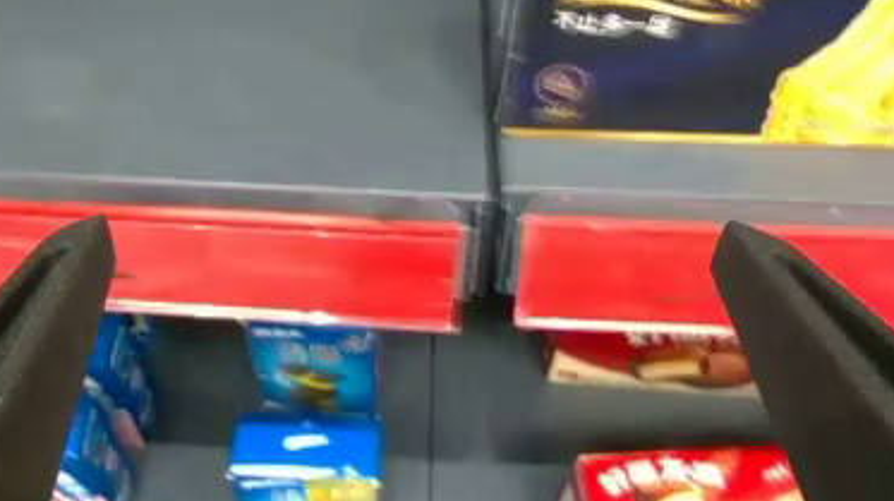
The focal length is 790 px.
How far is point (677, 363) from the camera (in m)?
0.590
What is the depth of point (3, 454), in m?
0.085
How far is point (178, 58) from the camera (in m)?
0.280
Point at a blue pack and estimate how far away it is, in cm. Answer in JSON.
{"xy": [305, 463], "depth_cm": 46.0}
